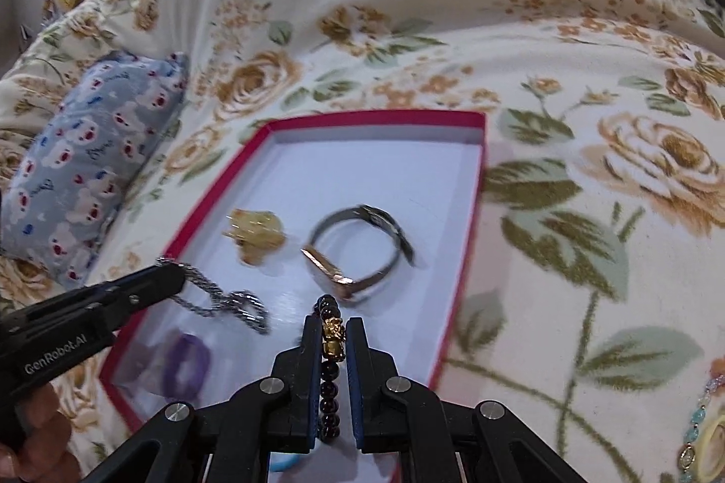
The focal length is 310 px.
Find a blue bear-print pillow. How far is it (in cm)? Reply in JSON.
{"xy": [77, 198], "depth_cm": 42.5}
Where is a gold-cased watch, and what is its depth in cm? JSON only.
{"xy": [347, 287], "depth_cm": 16.2}
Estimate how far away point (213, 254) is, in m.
0.245
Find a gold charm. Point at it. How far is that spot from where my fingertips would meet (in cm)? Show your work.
Where the fingertips would meet: at (331, 330), depth ≈ 12.9 cm
Gold charm: at (258, 234), depth ≈ 20.9 cm
Forward = object depth − fingertip depth = 20.9 − 12.9 = 8.0 cm
Right of the fingertips ≈ -5.0 cm
Down from the fingertips ≈ -4.4 cm
Straight-line distance = √(forward² + right² + down²) = √(8.0² + (-5.0)² + (-4.4)²) = 10.4 cm
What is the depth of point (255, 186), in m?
0.282
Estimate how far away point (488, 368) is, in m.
0.122
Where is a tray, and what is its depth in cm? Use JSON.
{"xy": [414, 164], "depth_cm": 21.9}
